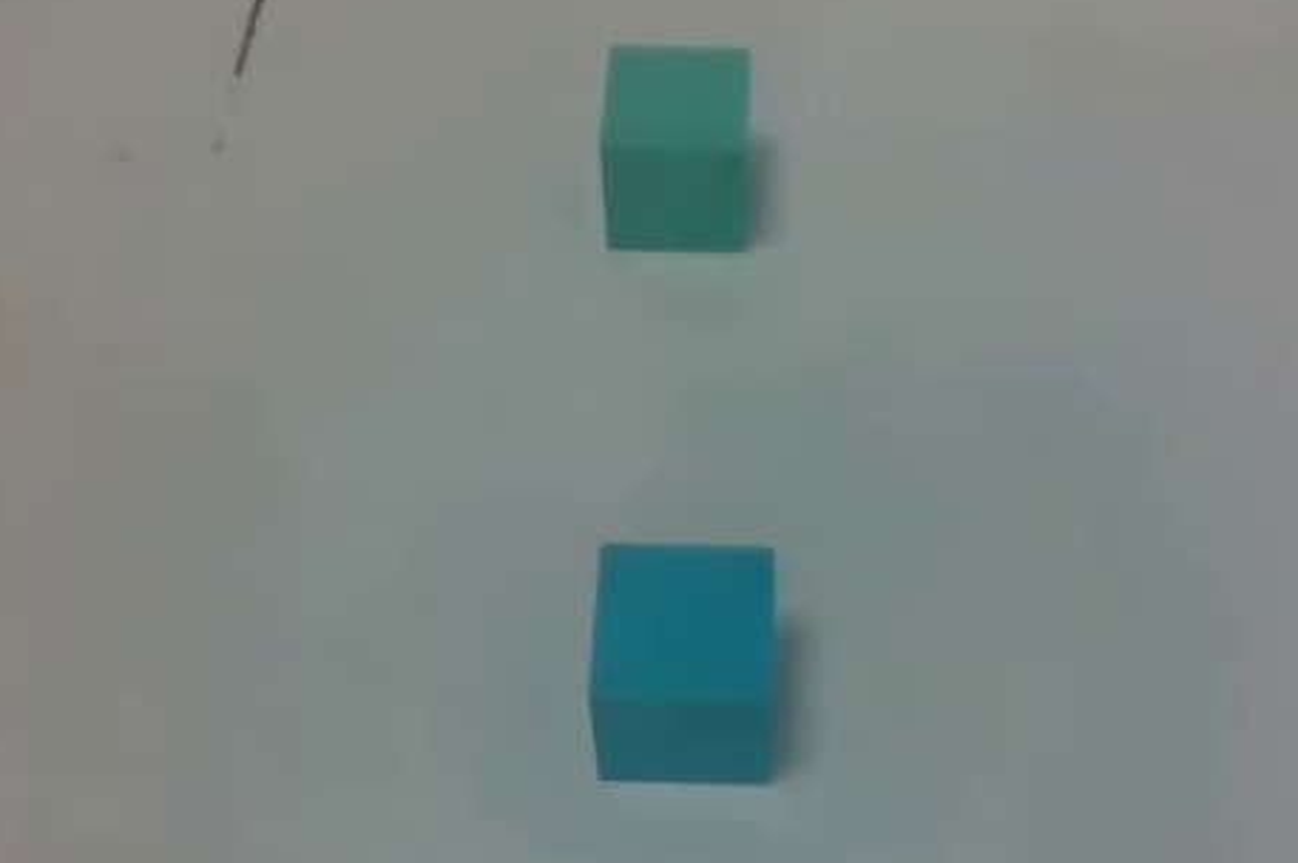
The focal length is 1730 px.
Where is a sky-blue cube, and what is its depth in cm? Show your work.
Pixel: (685, 662)
Edge pixels: (683, 546), (683, 782)
Apparent size = 782 - 546 = 236 px
Actual size: about 5.5 cm
Distance from the camera = focal length * actual size / apparent size = 1730 * 5.5 / 236 = 40.3 cm
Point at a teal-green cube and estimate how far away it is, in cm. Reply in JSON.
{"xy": [677, 146], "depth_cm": 47.5}
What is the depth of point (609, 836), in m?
0.396
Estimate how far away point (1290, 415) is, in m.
0.470
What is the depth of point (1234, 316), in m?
0.492
